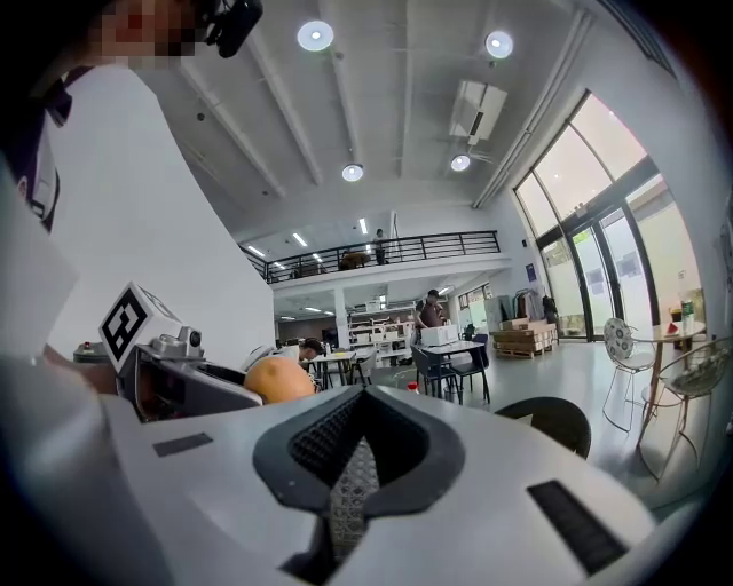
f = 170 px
<question>Give the depth of the surface at (487, 252) relative to the camera. Use metres.</question>
<answer>4.34m</answer>
<question>What's the length of the vector from the surface at (392, 346) to the point at (277, 378) (metres)?</question>
<answer>4.44m</answer>
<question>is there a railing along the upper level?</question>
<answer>yes, a dark railing runs along the upper level.</answer>
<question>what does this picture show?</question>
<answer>it's a fisheye view over a gripper's dark padded jaws, looking out into a big bright room with tables, chairs and a few people.</answer>
<question>How far back from the lens is the point at (277, 378) (metres)?</question>
<answer>0.13m</answer>
<question>Depth of the surface at (462, 248) from the viewer (metres)?</question>
<answer>4.45m</answer>
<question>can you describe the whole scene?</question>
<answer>a gripper fills the bottom of the view, with a round orange object and a cube with a black and white marker just beyond it on the left. behind that is a high-ceilinged room with tables, chairs, shelves and some people, plus a balcony above. tall windows and glass doors let in light on the right.</answer>
